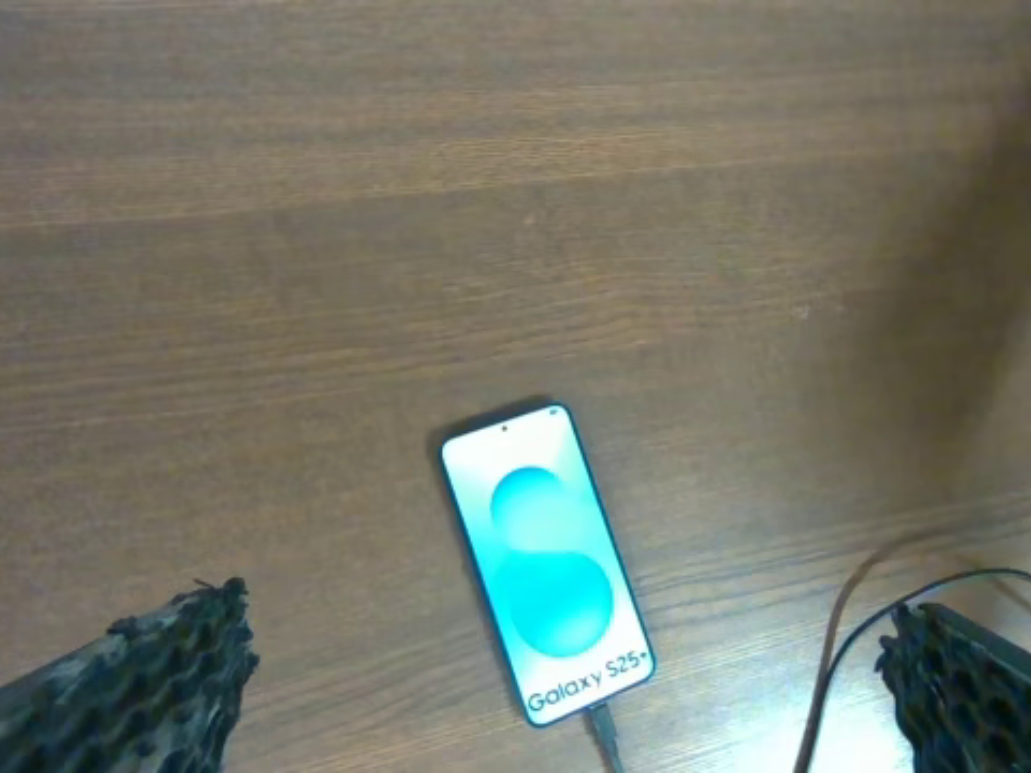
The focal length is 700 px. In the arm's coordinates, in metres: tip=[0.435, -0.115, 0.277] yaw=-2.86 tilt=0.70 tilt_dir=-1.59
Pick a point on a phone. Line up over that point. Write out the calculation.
Phone: at (533, 522)
Going straight down, the gripper lands at: (444, 557)
Error right in the picture ≈ 0.046 m
Error up in the picture ≈ 0.018 m
Picture right, in the arm's axes = (cos(yaw), sin(yaw)) = (cos(-2.86), sin(-2.86)) = (-0.961, -0.278)
Picture up, in the arm's axes = (-sin(yaw), cos(yaw)) = (0.278, -0.961)
Move = error right × picture right + error up × picture up = 0.046 × (-0.961, -0.278) + 0.018 × (0.278, -0.961) = (-0.039, -0.030) m
New position = tip + move = (0.435, -0.115) + (-0.039, -0.030) = (0.396, -0.145) m
Length of the move = √((-0.039)² + (-0.030)²) = 0.049 m
Lined up already (within 0.02 m)? 0.049 ≥ 0.02, so no
